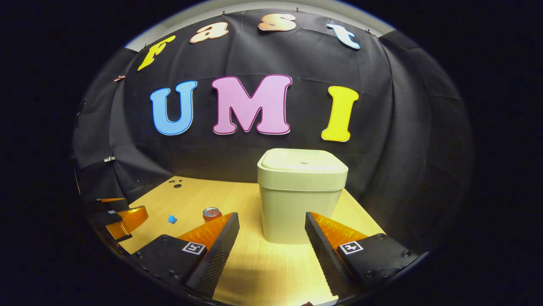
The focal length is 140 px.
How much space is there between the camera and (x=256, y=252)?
29.0 cm

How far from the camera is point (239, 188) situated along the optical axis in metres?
0.677

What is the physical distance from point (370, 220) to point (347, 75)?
28.20 inches

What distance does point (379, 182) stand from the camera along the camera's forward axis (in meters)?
0.602

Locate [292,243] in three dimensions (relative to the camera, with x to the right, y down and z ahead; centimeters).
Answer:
(6.1, 28.0, 31.3)

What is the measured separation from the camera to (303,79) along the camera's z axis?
48.2 centimetres

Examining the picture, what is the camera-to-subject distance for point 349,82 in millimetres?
464

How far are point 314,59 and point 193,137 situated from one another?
2.325ft

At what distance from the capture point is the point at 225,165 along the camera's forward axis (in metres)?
0.685

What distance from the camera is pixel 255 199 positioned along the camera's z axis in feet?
1.902

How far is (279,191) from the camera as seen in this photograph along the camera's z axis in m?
0.266

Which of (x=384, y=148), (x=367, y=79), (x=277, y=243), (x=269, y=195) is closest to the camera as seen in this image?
(x=269, y=195)

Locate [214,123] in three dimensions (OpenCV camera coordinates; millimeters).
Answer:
(-262, -173, 571)

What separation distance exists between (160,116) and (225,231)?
0.741 meters

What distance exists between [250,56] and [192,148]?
58.4cm

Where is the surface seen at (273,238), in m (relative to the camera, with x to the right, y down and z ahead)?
(0.005, 0.254, 0.316)

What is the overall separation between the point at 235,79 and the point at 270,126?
11.12 inches

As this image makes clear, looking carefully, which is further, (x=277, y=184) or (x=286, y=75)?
(x=286, y=75)

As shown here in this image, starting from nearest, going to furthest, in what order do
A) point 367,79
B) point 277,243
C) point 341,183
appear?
point 341,183
point 277,243
point 367,79

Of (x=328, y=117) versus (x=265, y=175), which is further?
(x=328, y=117)

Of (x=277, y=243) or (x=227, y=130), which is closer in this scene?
(x=277, y=243)

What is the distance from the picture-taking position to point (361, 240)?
0.064m

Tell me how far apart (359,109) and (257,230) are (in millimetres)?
718
